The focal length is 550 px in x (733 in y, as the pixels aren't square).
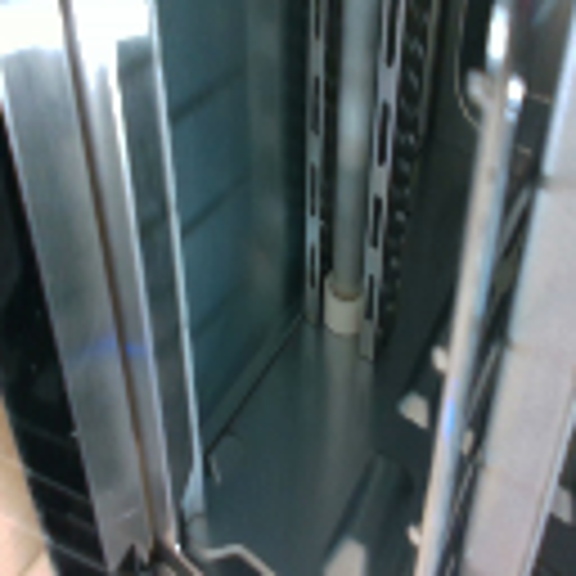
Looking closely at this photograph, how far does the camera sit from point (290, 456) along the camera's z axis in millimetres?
182

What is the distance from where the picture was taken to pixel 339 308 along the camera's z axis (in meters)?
0.21

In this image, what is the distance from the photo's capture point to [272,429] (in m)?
0.19
